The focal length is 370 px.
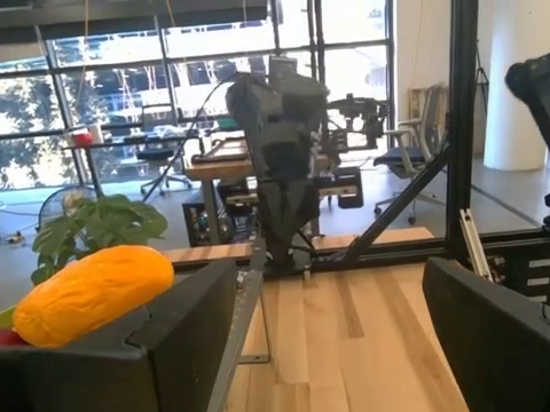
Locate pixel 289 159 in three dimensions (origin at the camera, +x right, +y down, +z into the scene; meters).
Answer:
(0.018, -0.057, 0.455)

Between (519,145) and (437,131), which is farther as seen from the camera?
(519,145)

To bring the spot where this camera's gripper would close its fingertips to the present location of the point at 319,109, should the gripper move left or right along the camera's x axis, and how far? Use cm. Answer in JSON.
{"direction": "right", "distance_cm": 3.9}

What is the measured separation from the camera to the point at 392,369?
0.472 m

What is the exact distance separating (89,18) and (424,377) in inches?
188.32

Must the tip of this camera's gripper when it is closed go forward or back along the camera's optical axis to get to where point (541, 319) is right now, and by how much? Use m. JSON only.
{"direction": "back", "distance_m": 0.044}

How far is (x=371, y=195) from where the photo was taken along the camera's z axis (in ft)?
11.466

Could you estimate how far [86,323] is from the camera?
0.774 feet

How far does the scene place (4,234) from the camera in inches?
147.48

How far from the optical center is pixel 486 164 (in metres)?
4.379

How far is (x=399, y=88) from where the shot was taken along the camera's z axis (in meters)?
3.991

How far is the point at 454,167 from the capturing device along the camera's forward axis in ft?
2.224

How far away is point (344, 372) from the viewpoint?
1.574 feet

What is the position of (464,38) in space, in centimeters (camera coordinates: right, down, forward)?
(32.4, -28.7, 60.9)

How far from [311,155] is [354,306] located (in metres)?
0.297

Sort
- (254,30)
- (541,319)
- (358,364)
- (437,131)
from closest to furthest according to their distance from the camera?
(541,319)
(358,364)
(437,131)
(254,30)

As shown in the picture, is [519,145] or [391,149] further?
[519,145]

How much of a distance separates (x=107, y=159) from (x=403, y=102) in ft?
11.000

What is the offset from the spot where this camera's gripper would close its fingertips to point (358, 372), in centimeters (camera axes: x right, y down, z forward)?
(9.1, 19.9, 36.8)

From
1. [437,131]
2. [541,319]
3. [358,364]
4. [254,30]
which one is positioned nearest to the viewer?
[541,319]

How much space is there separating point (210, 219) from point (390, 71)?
9.601 ft

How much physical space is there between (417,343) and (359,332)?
0.283ft

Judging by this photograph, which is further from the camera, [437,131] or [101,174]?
[101,174]

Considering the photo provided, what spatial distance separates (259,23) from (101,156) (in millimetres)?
2254

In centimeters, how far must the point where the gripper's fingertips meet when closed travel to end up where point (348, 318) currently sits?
51.6

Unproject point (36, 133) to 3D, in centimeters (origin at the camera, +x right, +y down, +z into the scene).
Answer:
(-274.3, -83.8, 446.3)

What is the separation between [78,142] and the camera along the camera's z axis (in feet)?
13.728
